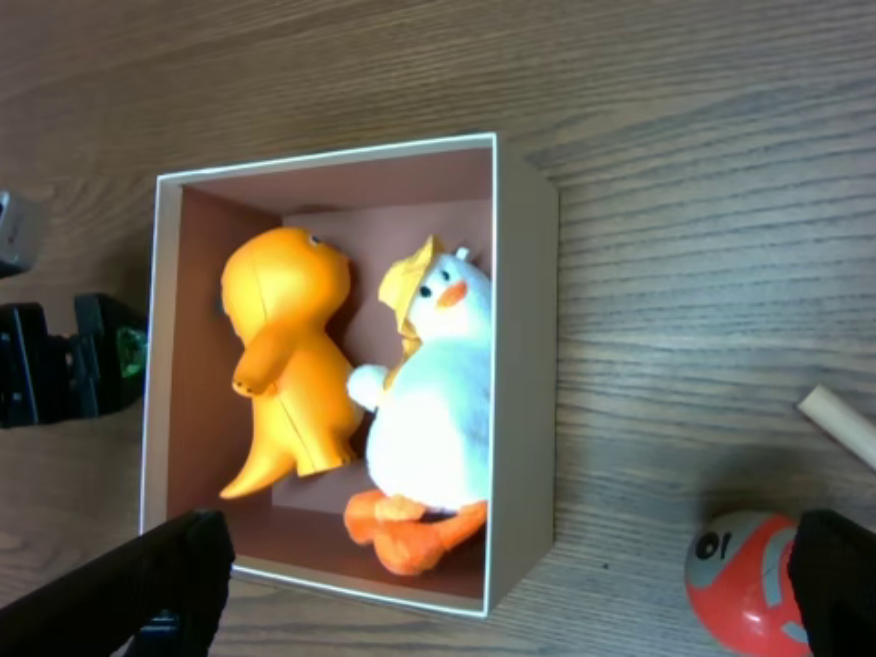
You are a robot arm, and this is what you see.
Counting pixel columns from the left edge, does the red ball toy at column 754, row 584 come before the middle column?

No.

Reading the photo left to right like a line of English text, do you come to the red ball toy at column 754, row 584 before or after the photo's centre?

After.

